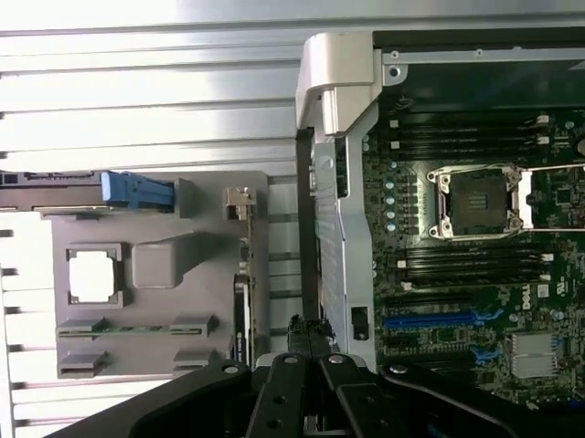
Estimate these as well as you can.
Camera distance of point 471,19, in centimetres? Round it. Leave out the unit.
37

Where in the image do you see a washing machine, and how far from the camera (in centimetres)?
Not in frame.

Find a chip and give the pixel.
94,275

Give a pixel on the processor socket, and its distance along the optical axis in centimetres.
477,202, 36 cm

Where in the image do you see any holder, and how far from the camera (in centimetres)?
156,260, 23 cm

Looking at this photo, what's the depth of point 227,56, in centimetres? Round it. Leave out the unit.
36

